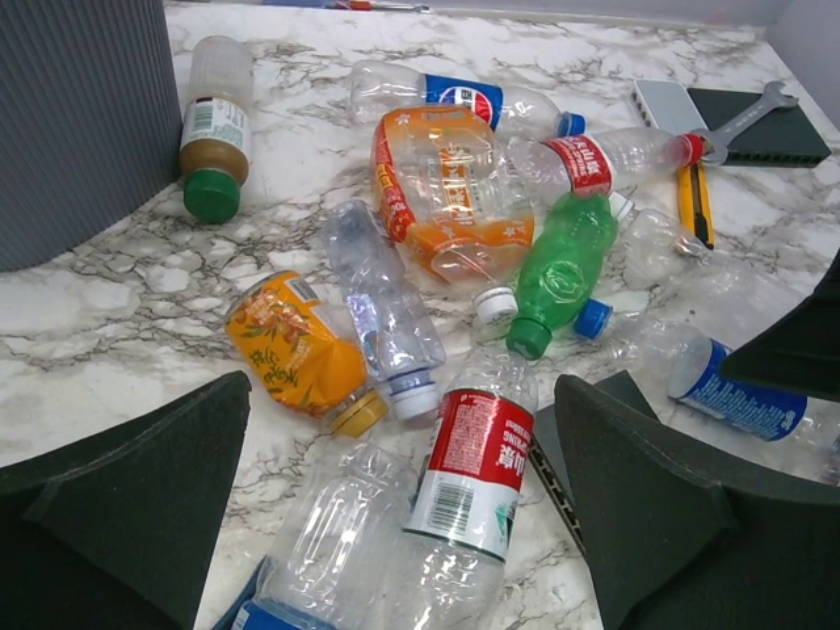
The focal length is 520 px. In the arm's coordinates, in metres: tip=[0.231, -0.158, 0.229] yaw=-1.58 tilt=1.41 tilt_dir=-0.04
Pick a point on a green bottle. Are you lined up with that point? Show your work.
Green bottle: pixel (561, 269)
Spot straight below the gripper: (348, 510)
Error right in the image: about 0.145 m
Error up in the image: about 0.174 m
Image right, in the arm's axes = (cos(yaw), sin(yaw)) = (cos(-1.58), sin(-1.58)) = (-0.009, -1.000)
Image up, in the arm's axes = (-sin(yaw), cos(yaw)) = (1.000, -0.009)
Move = error right * image right + error up * image up = 0.145 * (-0.009, -1.000) + 0.174 * (1.000, -0.009) = (0.173, -0.147) m
Target = tip + move = (0.231, -0.158) + (0.173, -0.147) = (0.404, -0.305) m
Length of the move = sqrt(0.173^2 + (-0.147)^2) = 0.227 m
Lined up (within 0.02 m)? 0.227 >= 0.02, so no
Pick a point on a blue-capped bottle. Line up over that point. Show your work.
Blue-capped bottle: pixel (520, 112)
Spot straight below the gripper: (348, 510)
Error right in the image: about 0.131 m
Error up in the image: about 0.358 m
Image right, in the arm's axes = (cos(yaw), sin(yaw)) = (cos(-1.58), sin(-1.58)) = (-0.009, -1.000)
Image up, in the arm's axes = (-sin(yaw), cos(yaw)) = (1.000, -0.009)
Move = error right * image right + error up * image up = 0.131 * (-0.009, -1.000) + 0.358 * (1.000, -0.009) = (0.357, -0.134) m
Target = tip + move = (0.231, -0.158) + (0.357, -0.134) = (0.588, -0.292) m
Length of the move = sqrt(0.357^2 + (-0.134)^2) = 0.381 m
Lined up to begin with (within 0.02 m)? 0.381 >= 0.02, so no
